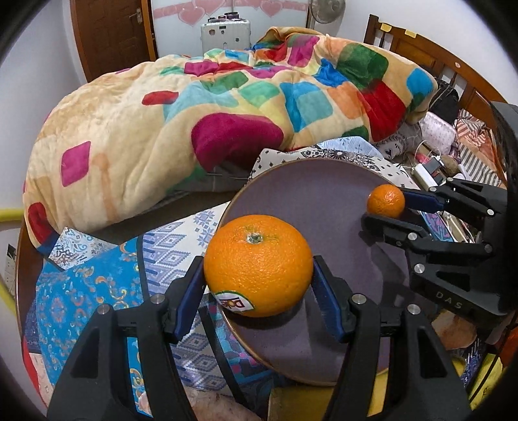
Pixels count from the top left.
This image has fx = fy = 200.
[request] Which direction, right or left as seen in the image, should the large orange at (258,260) be nudged to get it closer to the medium orange at (385,200)?
[reply] right
[request] As the camera sees it, on which side, left or right, is the medium orange at (385,200) free to be touched without a sideways swipe also catching the large orange at (258,260)?
[reply] right
